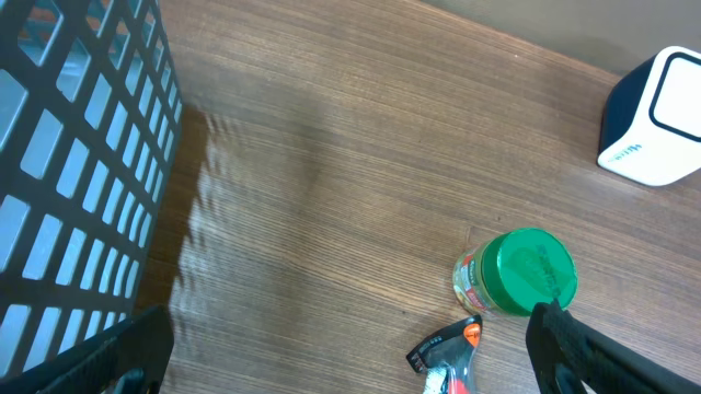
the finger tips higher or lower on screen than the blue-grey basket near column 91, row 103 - lower
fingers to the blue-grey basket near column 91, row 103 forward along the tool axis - 10 centimetres
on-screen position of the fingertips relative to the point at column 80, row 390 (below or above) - above
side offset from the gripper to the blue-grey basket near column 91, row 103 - left: 12 centimetres
